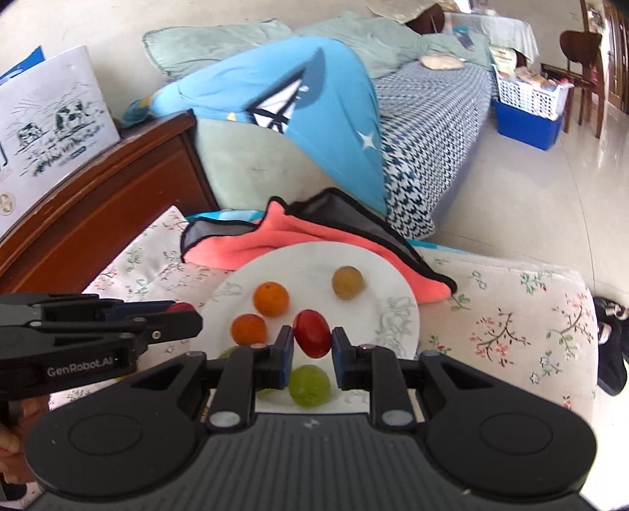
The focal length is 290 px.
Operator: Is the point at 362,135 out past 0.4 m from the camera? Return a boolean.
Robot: false
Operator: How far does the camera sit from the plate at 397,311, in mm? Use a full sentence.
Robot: The plate at 397,311 is at a depth of 233 mm.
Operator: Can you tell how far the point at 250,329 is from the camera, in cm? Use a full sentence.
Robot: The camera sees the point at 250,329 at a depth of 24 cm.
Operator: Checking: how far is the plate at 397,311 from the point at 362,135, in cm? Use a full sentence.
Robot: The estimated distance from the point at 362,135 to the plate at 397,311 is 19 cm.
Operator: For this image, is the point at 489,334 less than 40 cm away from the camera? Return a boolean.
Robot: true
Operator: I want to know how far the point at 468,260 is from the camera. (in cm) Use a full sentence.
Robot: Seen from the camera, the point at 468,260 lies at a depth of 28 cm.
